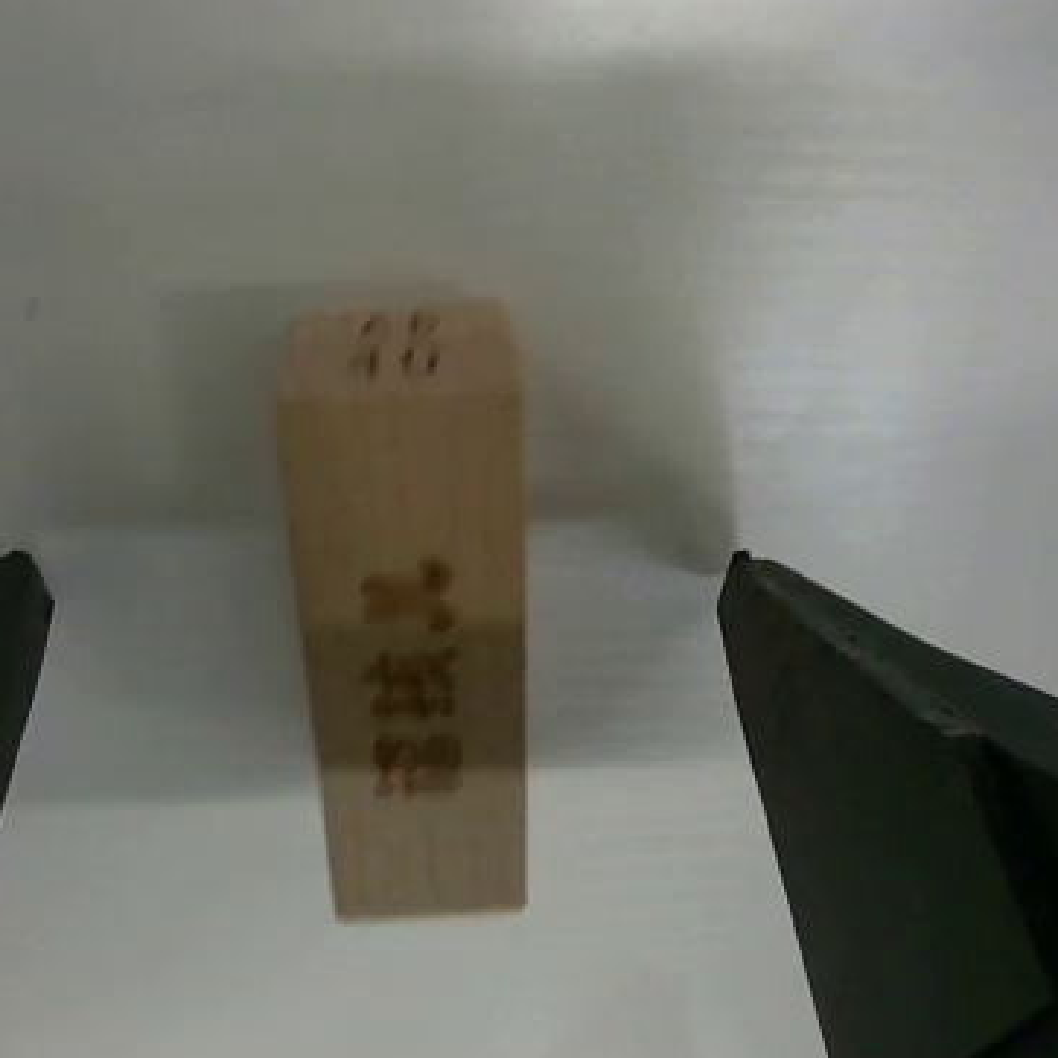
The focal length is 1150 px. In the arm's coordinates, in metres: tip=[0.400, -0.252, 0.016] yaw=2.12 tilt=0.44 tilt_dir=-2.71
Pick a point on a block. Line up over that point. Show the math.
Block: pixel (400, 400)
Where the gripper would land: (376, 580)
Gap right in the picture ≈ 0.002 m
Gap up in the picture ≈ 0.036 m
Picture right, in the arm's axes = (cos(yaw), sin(yaw)) = (cos(2.12), sin(2.12)) = (-0.522, 0.853)
Picture up, in the arm's axes = (-sin(yaw), cos(yaw)) = (-0.853, -0.522)
Move = gap right · picture right + gap up · picture up = 0.002 · (-0.522, 0.853) + 0.036 · (-0.853, -0.522) = (-0.032, -0.017) m
Target = tip + move = (0.400, -0.252) + (-0.032, -0.017) = (0.368, -0.269) m
Distance to move = √((-0.032)² + (-0.017)²) = 0.036 m
Lined up to begin with (within 0.02 m)? 0.036 ≥ 0.02, so no
